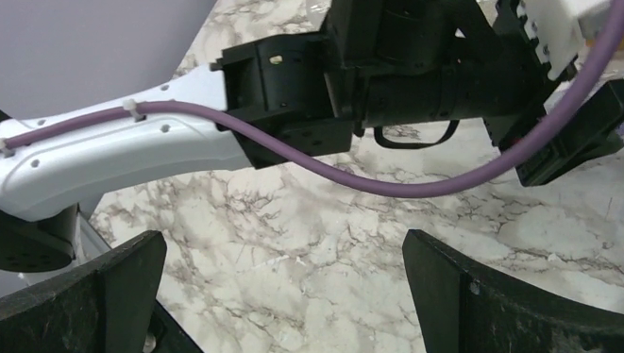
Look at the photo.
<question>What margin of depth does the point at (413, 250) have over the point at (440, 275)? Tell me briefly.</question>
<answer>26 mm more distance.</answer>
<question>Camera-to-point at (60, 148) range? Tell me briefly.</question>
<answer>Approximately 265 mm.</answer>
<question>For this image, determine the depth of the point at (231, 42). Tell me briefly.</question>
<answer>It's 761 mm away.</answer>
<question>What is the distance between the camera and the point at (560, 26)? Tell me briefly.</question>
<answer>Depth: 223 mm.</answer>
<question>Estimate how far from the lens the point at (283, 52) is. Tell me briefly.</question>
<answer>Its depth is about 264 mm.</answer>
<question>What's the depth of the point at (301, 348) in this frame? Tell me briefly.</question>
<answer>473 mm, roughly.</answer>
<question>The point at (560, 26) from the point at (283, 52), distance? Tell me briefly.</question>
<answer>approx 157 mm</answer>
